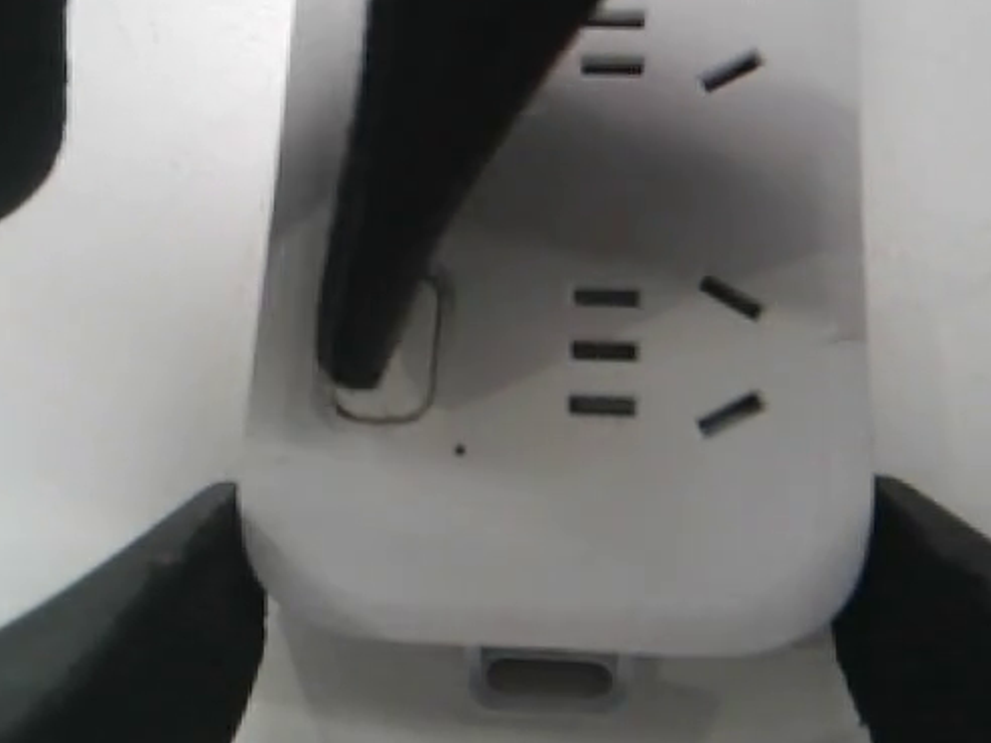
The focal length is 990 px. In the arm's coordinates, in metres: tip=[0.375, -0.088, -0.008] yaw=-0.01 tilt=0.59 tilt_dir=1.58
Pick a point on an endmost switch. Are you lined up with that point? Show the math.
Endmost switch: pixel (419, 383)
Spot straight below the gripper: (558, 592)
Gap right in the image ≈ -0.014 m
Gap up in the image ≈ 0.022 m
Image right, in the arm's axes = (cos(yaw), sin(yaw)) = (cos(-0.01), sin(-0.01)) = (1.000, -0.010)
Image up, in the arm's axes = (-sin(yaw), cos(yaw)) = (0.010, 1.000)
Move = gap right × image right + gap up × image up = -0.014 × (1.000, -0.010) + 0.022 × (0.010, 1.000) = (-0.014, 0.022) m
New position = tip + move = (0.375, -0.088) + (-0.014, 0.022) = (0.361, -0.066) m
Distance to move = √((-0.014)² + 0.022²) = 0.026 m
Lined up (within 0.02 m)? 0.026 ≥ 0.02, so no
